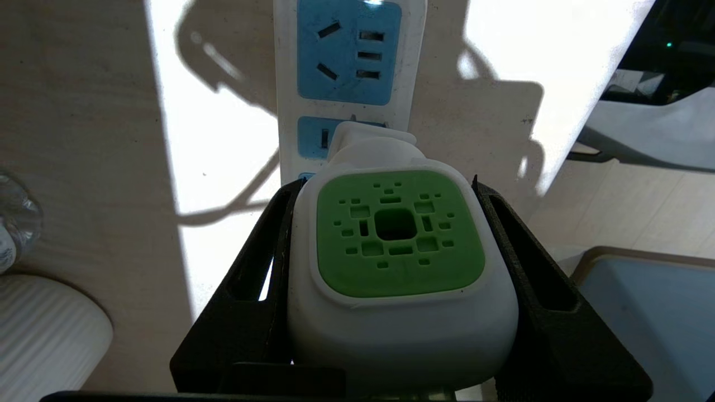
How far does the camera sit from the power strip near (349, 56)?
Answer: 13.7 centimetres
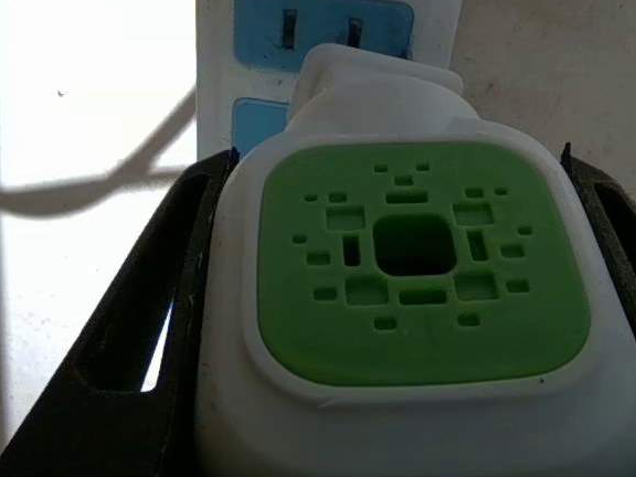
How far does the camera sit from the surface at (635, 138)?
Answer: 19.3 centimetres
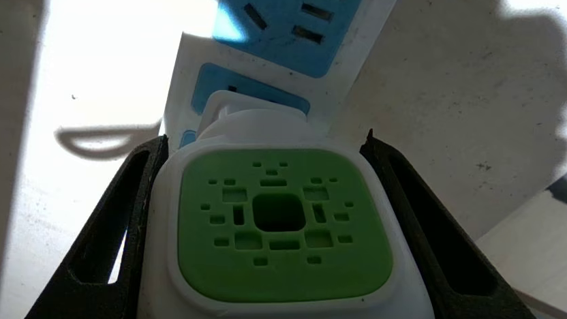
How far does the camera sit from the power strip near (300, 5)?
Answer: 12.3 centimetres
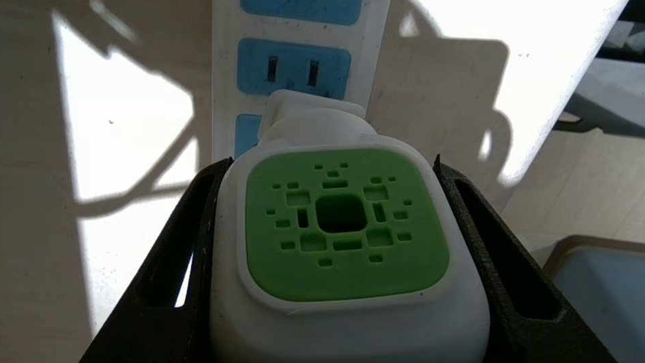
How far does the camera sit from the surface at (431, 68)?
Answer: 18.4 centimetres
